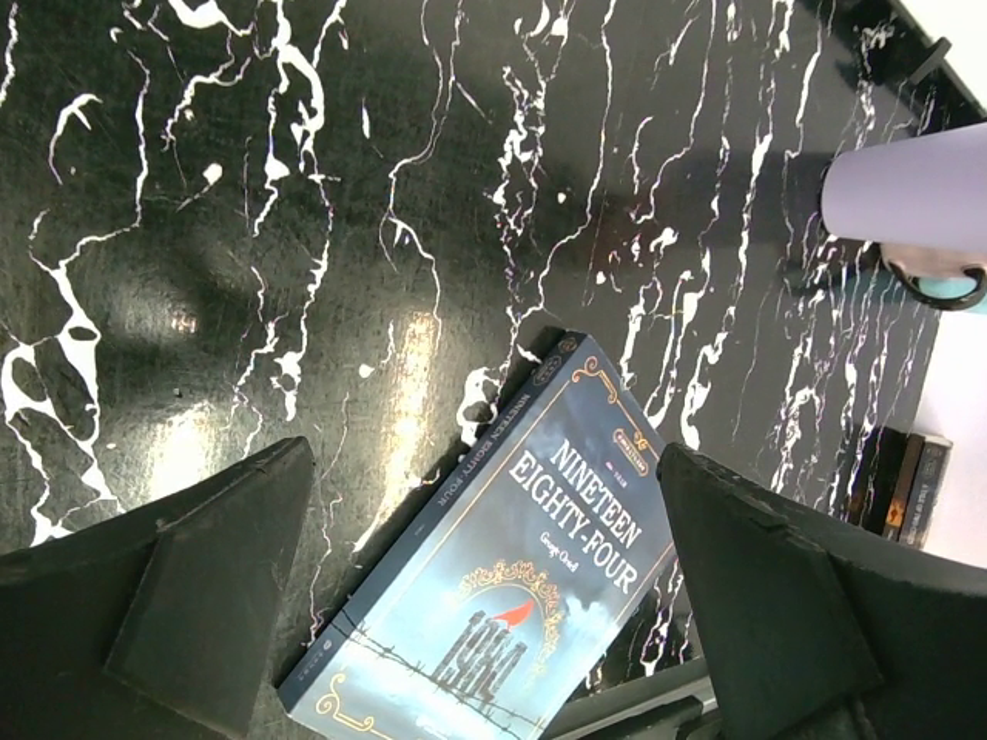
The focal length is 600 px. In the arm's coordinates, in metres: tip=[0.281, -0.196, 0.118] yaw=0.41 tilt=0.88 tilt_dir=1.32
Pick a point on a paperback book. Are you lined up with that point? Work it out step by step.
Paperback book: pixel (509, 603)
Spot straight below the gripper: (323, 375)
Gap right in the image ≈ 0.082 m
Gap up in the image ≈ -0.121 m
Image right, in the arm's axes = (cos(yaw), sin(yaw)) = (cos(0.41), sin(0.41)) = (0.917, 0.399)
Image up, in the arm's axes = (-sin(yaw), cos(yaw)) = (-0.399, 0.917)
Move = gap right × image right + gap up × image up = 0.082 × (0.917, 0.399) + (-0.121) × (-0.399, 0.917) = (0.123, -0.078) m
New position = tip + move = (0.281, -0.196) + (0.123, -0.078) = (0.404, -0.274) m
Length of the move = √(0.123² + (-0.078)²) = 0.146 m
Lined up (within 0.02 m)? 0.146 ≥ 0.02, so no
